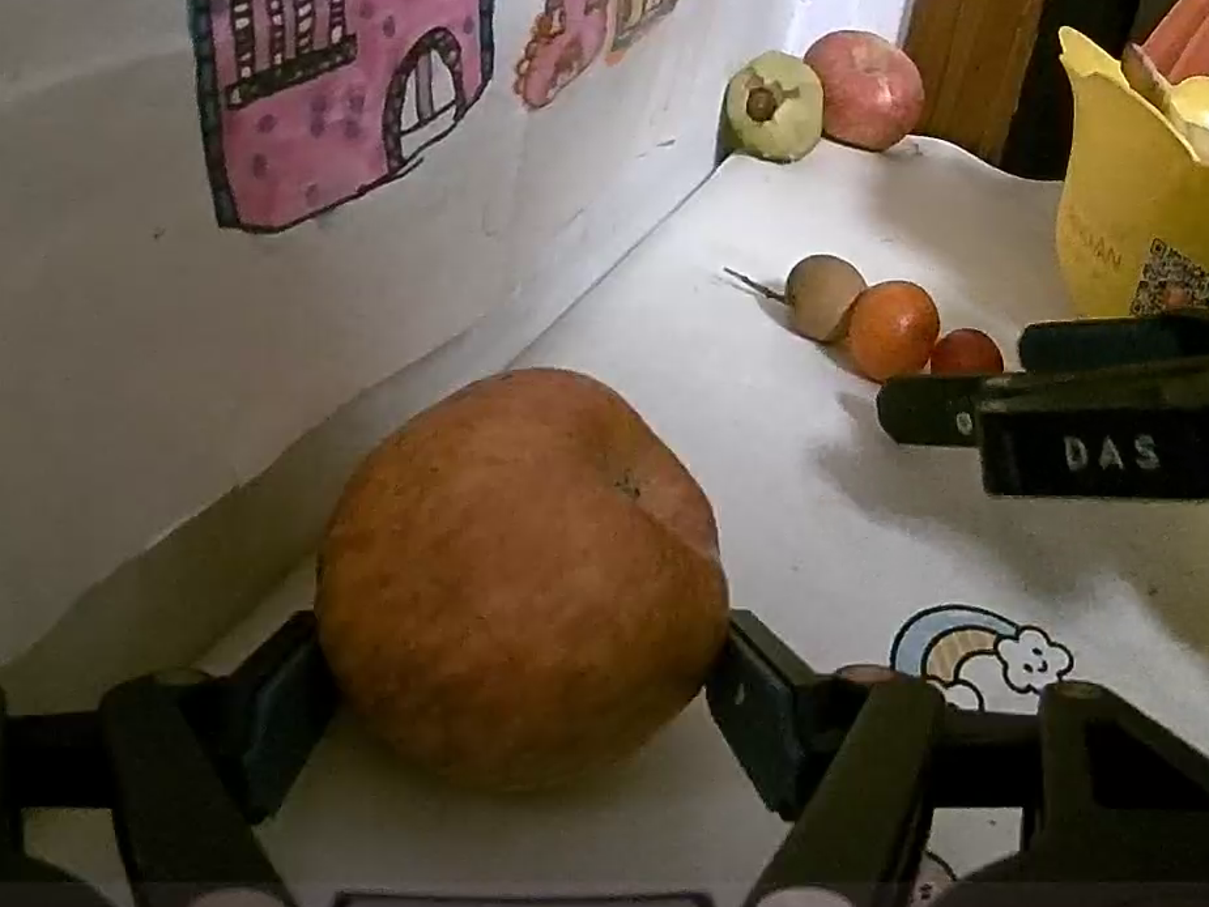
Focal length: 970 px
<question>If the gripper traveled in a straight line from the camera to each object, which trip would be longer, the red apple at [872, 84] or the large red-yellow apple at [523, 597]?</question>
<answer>the red apple</answer>
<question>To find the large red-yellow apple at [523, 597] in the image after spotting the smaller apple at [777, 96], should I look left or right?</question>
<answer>left</answer>
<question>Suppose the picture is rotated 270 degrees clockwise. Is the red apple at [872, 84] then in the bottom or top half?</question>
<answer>top</answer>
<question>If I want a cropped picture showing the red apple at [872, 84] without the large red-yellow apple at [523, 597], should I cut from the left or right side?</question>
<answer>left</answer>
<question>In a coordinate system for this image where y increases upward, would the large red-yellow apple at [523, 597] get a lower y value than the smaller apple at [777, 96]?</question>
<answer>yes</answer>
